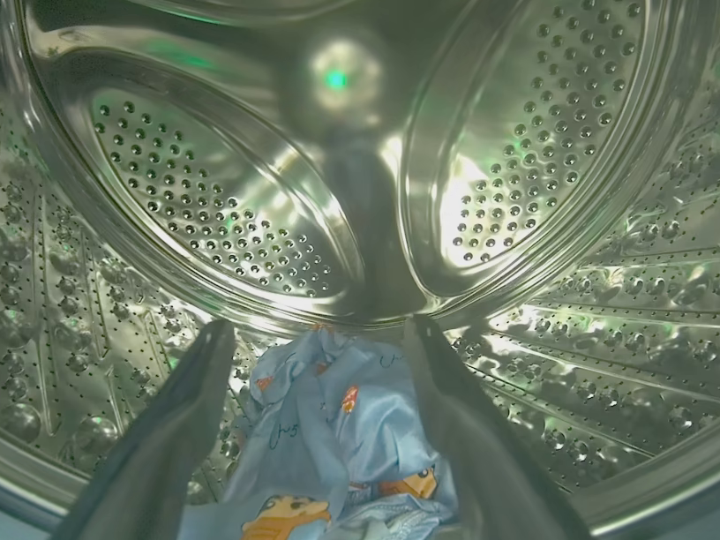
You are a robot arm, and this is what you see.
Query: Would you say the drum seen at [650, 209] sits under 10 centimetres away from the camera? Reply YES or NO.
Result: NO
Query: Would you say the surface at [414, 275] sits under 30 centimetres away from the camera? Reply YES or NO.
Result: NO
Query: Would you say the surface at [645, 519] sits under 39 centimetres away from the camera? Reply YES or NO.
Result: YES
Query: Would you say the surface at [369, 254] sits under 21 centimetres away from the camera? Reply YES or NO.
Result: NO
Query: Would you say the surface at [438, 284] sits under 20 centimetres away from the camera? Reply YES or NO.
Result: NO
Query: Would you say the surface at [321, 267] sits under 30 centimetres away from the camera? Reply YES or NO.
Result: NO
